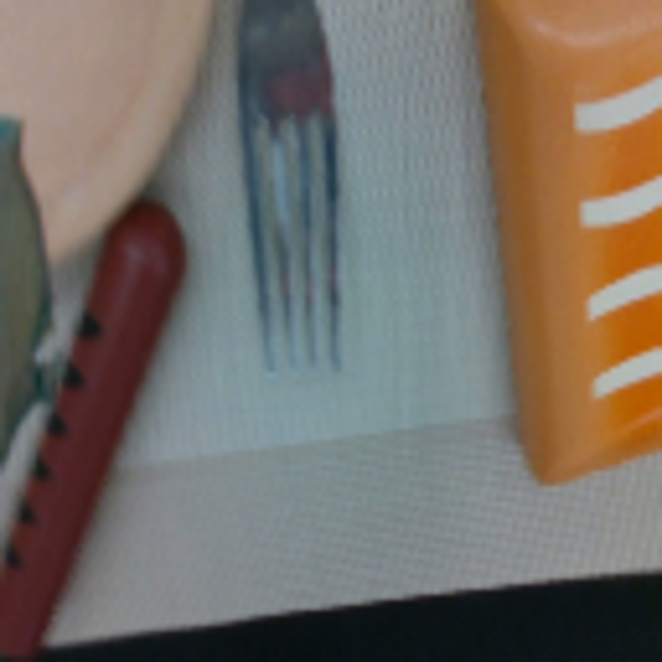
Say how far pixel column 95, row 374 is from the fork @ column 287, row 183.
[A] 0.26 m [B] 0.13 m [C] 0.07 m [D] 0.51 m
C

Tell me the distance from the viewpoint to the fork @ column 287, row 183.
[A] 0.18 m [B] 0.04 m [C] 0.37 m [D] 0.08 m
A

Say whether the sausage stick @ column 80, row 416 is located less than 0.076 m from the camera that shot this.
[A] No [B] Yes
A

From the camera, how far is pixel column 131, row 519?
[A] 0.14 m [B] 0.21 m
B

